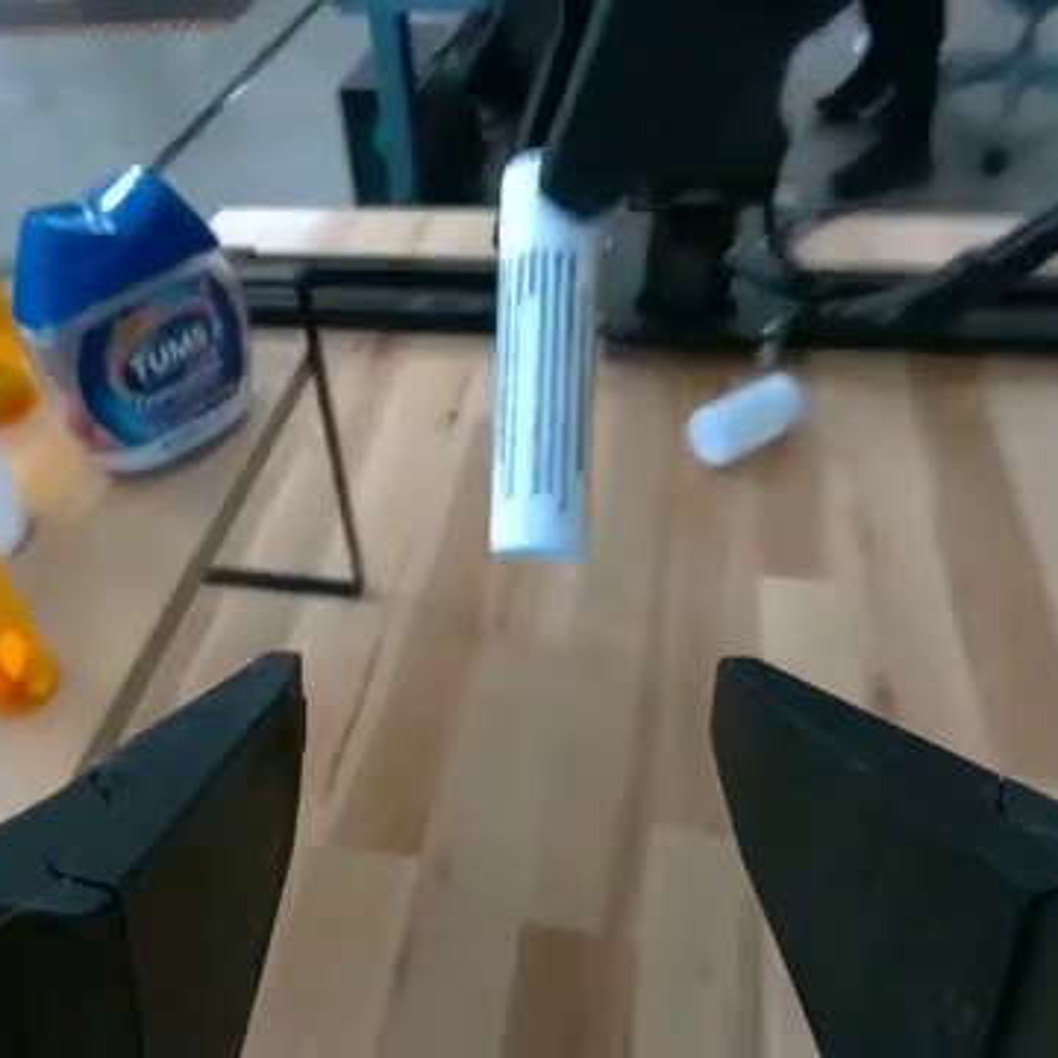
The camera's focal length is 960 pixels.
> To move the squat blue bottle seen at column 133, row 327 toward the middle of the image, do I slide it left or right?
Right
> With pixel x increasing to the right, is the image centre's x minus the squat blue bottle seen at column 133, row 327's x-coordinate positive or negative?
Positive
